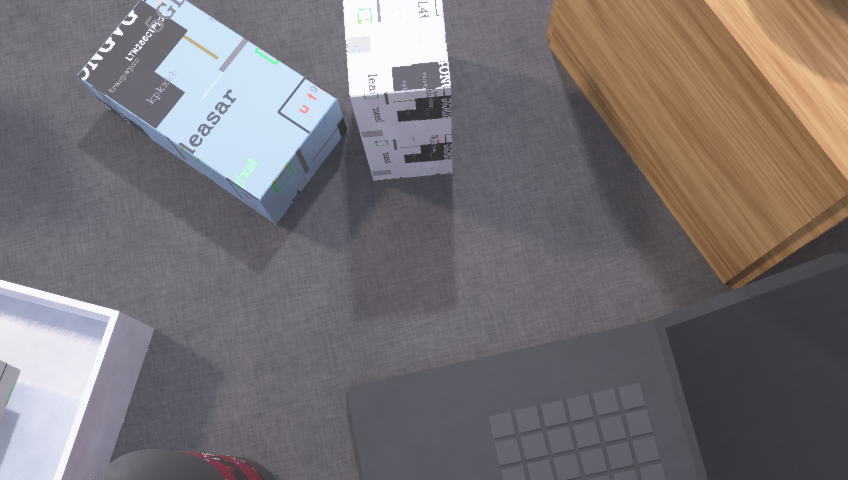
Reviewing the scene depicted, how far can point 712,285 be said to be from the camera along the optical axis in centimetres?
69.4

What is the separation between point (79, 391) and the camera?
68.8 cm

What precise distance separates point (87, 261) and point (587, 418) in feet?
1.295

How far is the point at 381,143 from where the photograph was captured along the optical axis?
646 millimetres

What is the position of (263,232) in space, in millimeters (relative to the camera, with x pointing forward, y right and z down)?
(717, -124, -6)

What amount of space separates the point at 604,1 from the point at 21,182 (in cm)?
46.6

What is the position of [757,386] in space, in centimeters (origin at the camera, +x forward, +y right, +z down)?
(60.0, 21.5, 9.4)

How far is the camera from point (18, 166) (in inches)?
29.02

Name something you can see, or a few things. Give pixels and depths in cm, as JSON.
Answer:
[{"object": "box", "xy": [400, 85], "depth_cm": 56.5}]

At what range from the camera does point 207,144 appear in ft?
2.190

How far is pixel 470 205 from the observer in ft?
2.350

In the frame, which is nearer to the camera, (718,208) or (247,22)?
(718,208)

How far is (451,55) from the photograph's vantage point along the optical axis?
74.8 centimetres

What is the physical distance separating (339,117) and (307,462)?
0.839 ft

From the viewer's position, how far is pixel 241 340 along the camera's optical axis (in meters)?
0.696

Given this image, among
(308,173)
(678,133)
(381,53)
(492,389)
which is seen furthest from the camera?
(308,173)

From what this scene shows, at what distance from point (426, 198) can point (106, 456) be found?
0.301m

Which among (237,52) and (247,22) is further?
(247,22)
